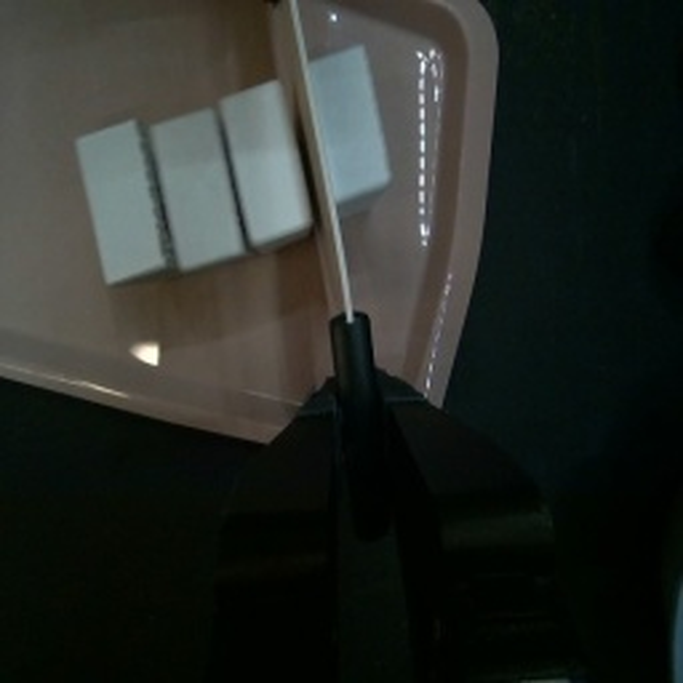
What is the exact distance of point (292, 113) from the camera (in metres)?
0.13

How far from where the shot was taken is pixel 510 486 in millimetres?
77

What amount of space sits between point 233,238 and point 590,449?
0.17 metres

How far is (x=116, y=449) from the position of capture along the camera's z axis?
0.17 m

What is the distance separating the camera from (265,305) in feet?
0.56

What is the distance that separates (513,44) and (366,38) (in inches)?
2.45

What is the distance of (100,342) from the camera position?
167 mm

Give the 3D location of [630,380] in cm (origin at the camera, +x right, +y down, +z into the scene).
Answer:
(13.0, 1.0, 18.6)

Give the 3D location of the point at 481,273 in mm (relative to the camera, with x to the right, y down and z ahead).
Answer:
(60, -25, 179)

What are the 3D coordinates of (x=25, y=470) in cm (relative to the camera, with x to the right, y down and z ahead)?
(-13.0, 3.7, 17.0)

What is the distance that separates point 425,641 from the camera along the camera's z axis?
100mm

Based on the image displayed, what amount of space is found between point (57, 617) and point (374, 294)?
168 mm

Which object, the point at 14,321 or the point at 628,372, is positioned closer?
the point at 14,321

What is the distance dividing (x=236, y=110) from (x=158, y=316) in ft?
0.24

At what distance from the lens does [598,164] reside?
0.18 m

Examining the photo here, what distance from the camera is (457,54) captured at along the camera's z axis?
165 millimetres

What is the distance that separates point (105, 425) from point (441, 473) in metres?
0.15

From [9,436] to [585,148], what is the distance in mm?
257

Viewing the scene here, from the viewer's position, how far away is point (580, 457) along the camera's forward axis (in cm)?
18.7
